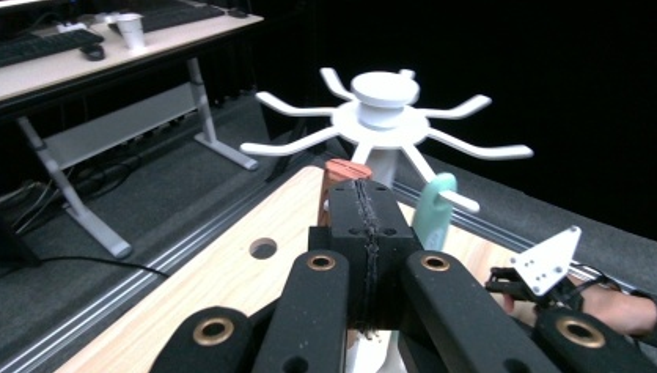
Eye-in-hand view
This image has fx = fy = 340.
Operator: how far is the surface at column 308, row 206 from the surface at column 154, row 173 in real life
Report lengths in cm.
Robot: 150.8cm
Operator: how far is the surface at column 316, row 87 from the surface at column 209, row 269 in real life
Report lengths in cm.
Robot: 119.3cm
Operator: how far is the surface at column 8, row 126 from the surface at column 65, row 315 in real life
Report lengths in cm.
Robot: 99.2cm
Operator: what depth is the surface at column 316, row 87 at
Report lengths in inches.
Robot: 62.9in
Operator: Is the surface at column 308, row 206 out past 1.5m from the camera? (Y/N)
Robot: N
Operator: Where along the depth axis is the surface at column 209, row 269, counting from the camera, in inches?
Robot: 22.8in
